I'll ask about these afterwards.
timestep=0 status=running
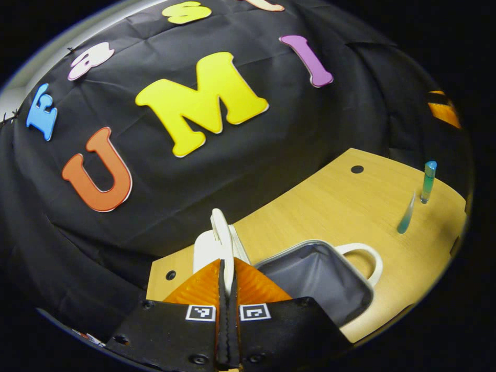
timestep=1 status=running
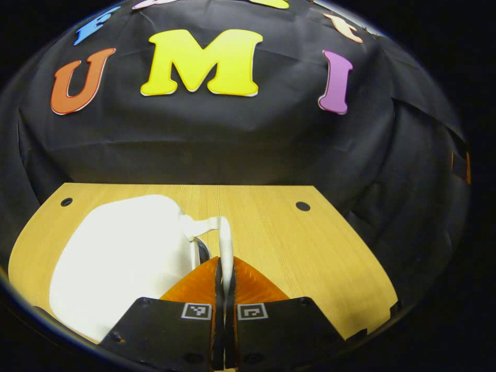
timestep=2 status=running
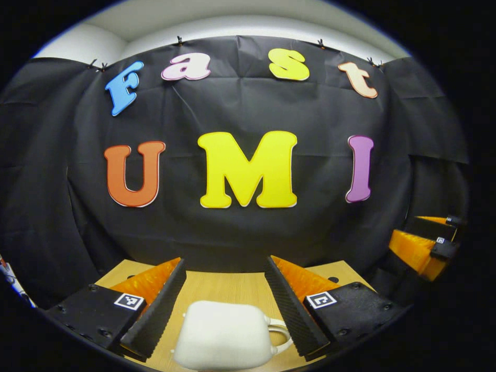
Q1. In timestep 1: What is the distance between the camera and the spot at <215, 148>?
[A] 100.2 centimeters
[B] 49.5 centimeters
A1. B

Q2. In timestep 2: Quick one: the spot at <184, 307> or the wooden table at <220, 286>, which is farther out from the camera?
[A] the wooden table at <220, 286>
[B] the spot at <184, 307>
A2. A

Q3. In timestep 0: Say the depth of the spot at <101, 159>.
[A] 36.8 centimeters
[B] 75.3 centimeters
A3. A

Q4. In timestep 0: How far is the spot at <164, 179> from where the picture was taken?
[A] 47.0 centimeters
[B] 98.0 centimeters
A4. A

